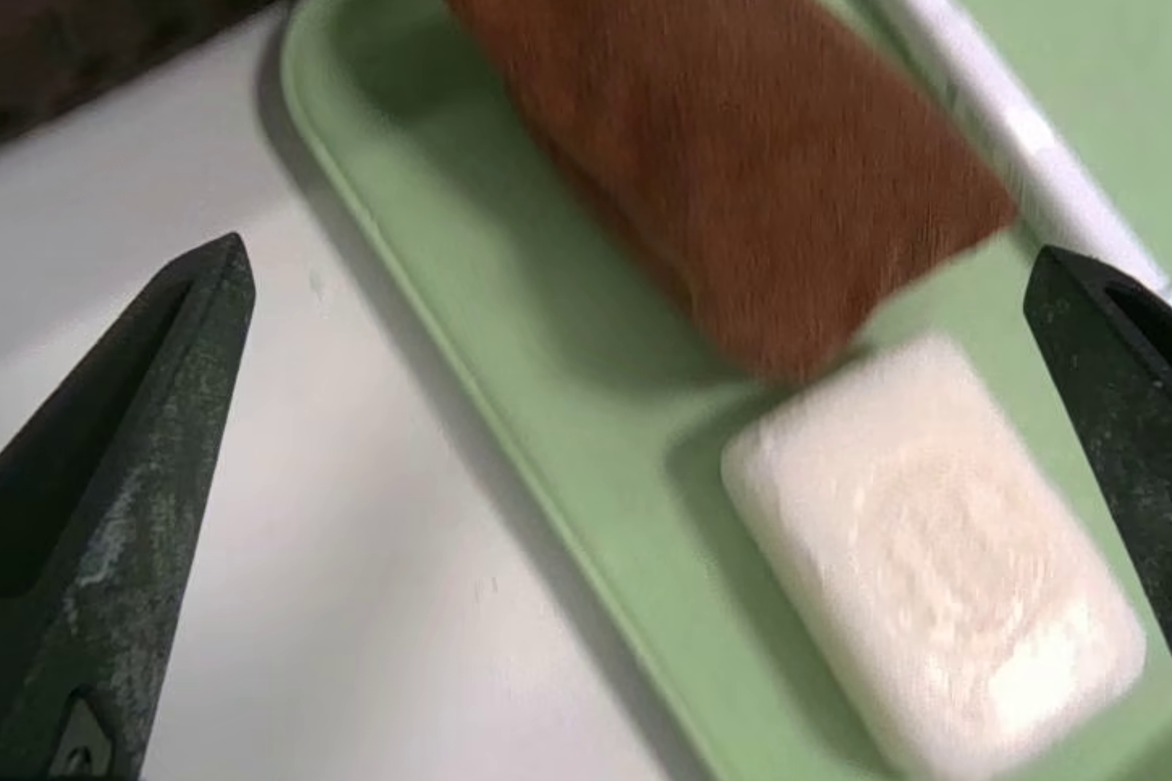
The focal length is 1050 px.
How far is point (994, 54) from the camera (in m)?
0.275
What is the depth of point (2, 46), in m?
0.198
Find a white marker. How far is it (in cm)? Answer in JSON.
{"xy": [1069, 211], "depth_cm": 25.8}
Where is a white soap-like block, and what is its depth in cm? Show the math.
Location: (940, 566)
Endpoints: (815, 636), (1057, 491)
Size in pixels = sqrt((1057 - 815)^2 + (636 - 491)^2) = 282 px
True size: about 6.1 cm
Depth = focal length * true size / size in pixels = 1050 * 6.1 / 282 = 22.7 cm
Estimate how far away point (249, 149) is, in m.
0.260
